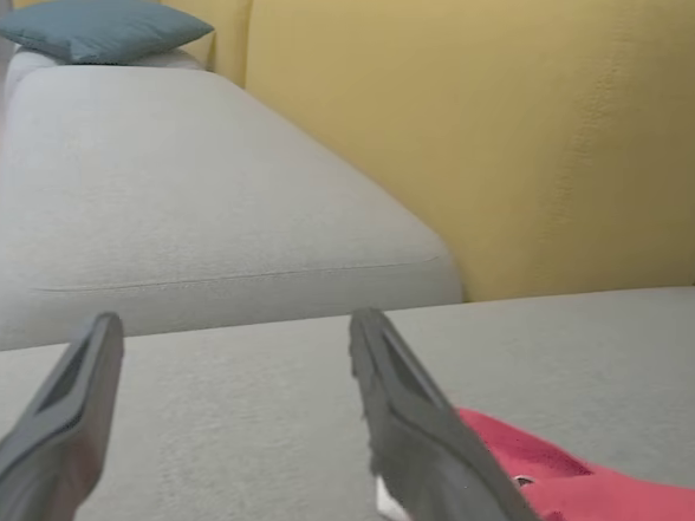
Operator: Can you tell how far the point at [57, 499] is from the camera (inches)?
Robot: It's roughly 2.7 inches from the lens.
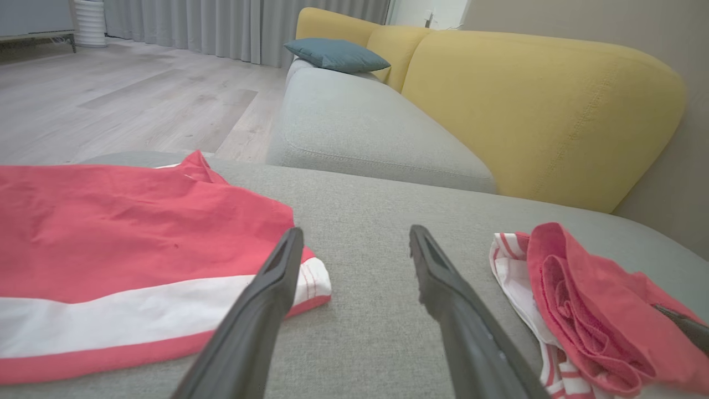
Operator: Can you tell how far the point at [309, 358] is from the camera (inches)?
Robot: It's roughly 6.5 inches from the lens.
